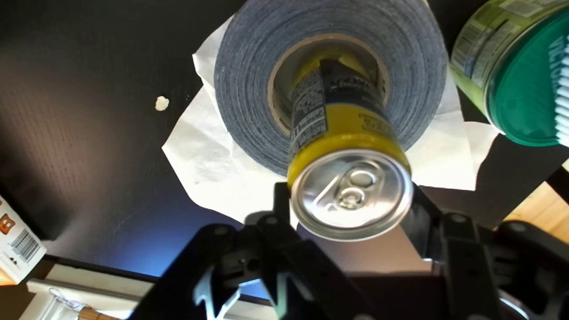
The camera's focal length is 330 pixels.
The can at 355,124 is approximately 4.8 cm in width.
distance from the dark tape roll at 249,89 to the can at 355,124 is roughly 10.8 cm
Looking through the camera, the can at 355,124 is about 13.8 cm away.
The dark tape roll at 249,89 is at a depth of 22.4 cm.
